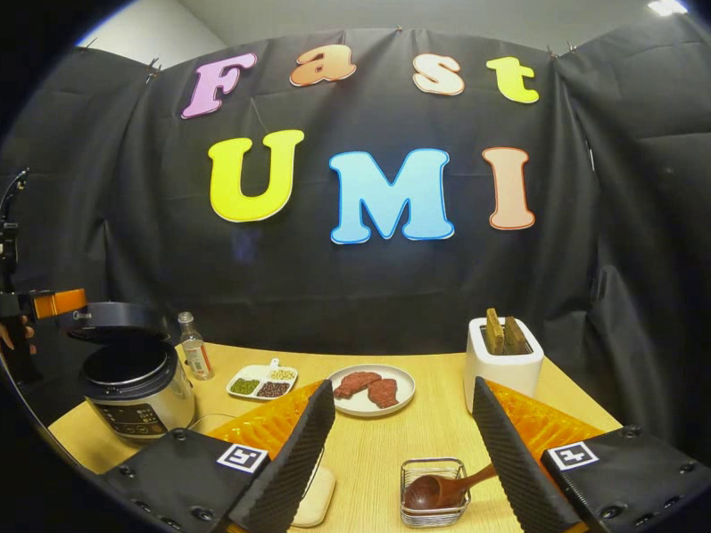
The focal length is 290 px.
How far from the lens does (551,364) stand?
535 millimetres

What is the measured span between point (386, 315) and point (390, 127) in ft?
2.164

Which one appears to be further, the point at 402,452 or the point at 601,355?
the point at 601,355

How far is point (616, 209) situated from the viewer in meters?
0.656

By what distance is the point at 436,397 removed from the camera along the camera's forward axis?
0.519m

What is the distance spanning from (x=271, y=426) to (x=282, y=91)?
1057mm

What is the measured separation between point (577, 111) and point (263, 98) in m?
1.260

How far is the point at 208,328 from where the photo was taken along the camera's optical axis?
2.866 ft

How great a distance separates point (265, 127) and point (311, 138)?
0.579 feet

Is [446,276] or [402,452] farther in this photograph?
[446,276]

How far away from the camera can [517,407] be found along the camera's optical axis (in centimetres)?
9.4

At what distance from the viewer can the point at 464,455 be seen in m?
0.330

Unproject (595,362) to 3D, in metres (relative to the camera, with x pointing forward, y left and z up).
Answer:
(0.650, -0.782, -0.377)

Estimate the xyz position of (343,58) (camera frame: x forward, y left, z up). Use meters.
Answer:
(0.775, 0.091, 0.853)

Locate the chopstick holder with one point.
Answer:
(435, 493)

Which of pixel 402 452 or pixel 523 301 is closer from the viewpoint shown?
pixel 402 452

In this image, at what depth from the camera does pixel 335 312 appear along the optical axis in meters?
0.850

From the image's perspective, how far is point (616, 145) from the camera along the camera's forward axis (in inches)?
23.47
